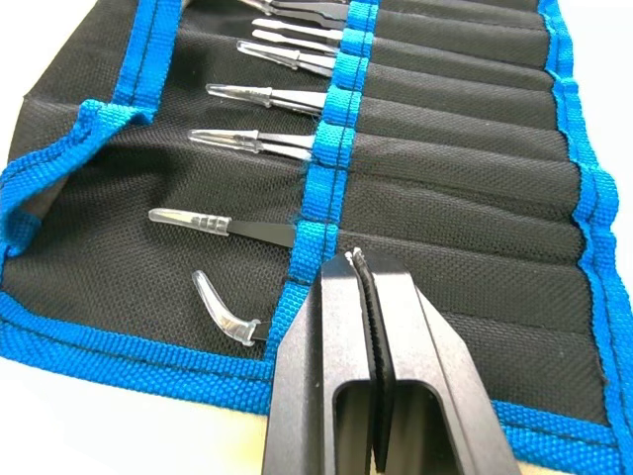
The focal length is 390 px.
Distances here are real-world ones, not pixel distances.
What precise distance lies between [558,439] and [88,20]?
7.24 inches

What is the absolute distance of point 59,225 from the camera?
103mm

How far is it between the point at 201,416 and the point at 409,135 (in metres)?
0.099

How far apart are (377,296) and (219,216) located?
0.179ft

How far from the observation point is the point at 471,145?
0.122 metres

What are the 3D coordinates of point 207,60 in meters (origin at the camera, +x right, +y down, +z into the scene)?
(-0.038, -0.061, 0.132)

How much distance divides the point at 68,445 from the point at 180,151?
77mm

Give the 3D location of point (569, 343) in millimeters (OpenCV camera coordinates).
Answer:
(61, 26, 91)

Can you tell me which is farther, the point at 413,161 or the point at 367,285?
the point at 413,161

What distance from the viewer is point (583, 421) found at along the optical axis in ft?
0.269

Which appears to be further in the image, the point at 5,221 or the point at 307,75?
the point at 307,75

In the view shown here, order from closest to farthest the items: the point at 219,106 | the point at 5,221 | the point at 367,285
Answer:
the point at 367,285
the point at 5,221
the point at 219,106

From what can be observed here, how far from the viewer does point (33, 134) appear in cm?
10.9

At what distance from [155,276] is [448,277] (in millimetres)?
75

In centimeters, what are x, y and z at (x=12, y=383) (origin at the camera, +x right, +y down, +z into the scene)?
(-7.0, 3.4, 8.8)

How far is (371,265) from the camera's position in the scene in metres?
0.081

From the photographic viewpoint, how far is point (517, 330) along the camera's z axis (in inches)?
3.68

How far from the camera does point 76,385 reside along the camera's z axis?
8.8 centimetres

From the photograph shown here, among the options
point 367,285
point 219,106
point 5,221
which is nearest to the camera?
point 367,285

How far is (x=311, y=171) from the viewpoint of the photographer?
11.1 centimetres

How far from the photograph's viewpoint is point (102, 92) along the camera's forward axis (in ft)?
0.390

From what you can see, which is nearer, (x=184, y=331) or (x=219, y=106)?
(x=184, y=331)

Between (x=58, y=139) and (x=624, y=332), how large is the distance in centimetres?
15.6
